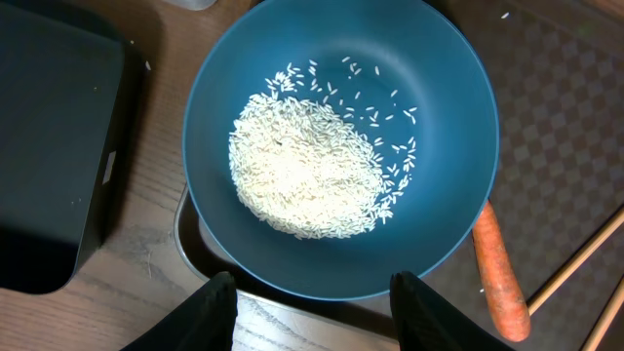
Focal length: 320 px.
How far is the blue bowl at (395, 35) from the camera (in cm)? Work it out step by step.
Physical size ≈ 19.8 cm
Edges: (183, 150), (497, 150)
Size in pixels = 497 − 183 = 314 px
Distance from the camera = focal length × physical size ÷ size in pixels = 320 × 19.8 ÷ 314 = 20.2 cm
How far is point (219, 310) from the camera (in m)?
0.080
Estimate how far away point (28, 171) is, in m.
0.232
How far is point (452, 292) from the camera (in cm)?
27.3
